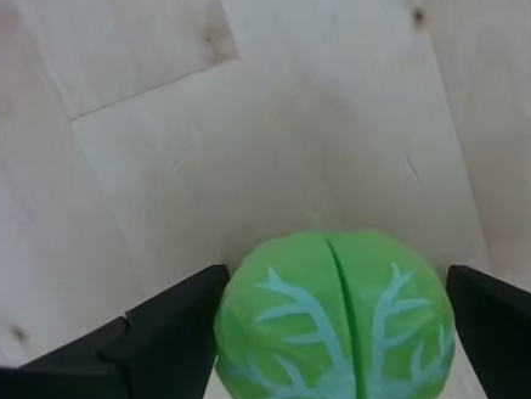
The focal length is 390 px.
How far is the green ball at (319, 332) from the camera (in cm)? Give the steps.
Actual size ≈ 4.9 cm
Opposite edges: (215, 332), (453, 332)
Size in pixels = 453 - 215 = 238 px
Depth = focal length * actual size / size in pixels = 390 * 4.9 / 238 = 8.0 cm
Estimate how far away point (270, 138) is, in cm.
10.2
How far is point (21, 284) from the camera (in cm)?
10.8
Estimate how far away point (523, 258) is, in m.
0.11
